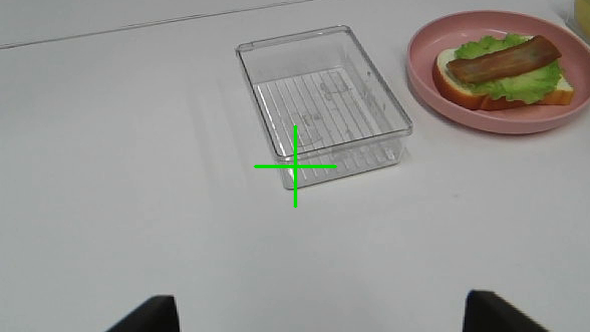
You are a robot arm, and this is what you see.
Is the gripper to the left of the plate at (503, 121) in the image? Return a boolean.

true

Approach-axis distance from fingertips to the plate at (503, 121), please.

approximately 39.1 cm

